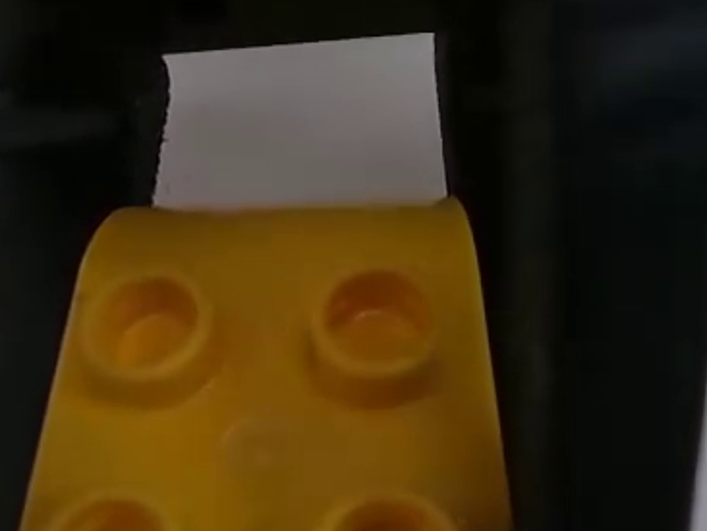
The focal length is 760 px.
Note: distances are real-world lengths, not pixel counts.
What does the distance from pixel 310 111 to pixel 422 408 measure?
0.342 ft

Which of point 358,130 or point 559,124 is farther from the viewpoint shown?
point 358,130

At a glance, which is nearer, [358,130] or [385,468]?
[385,468]

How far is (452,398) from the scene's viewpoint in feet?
0.189

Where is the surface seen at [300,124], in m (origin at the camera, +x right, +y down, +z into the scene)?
(-0.011, -0.028, 0.149)

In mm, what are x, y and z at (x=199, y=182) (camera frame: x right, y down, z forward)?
(-29, -16, 141)

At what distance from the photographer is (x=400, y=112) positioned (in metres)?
0.152

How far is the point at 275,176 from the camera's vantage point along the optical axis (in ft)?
0.466

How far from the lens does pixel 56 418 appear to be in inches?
2.20

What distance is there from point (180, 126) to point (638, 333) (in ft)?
0.390

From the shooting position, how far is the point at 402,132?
14.9 cm

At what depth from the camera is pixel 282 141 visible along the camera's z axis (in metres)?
0.147

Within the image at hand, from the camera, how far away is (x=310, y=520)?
0.051 m

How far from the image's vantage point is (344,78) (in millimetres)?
156

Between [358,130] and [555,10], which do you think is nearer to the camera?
[555,10]

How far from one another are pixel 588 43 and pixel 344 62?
0.400 feet

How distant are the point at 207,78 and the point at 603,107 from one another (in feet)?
0.410
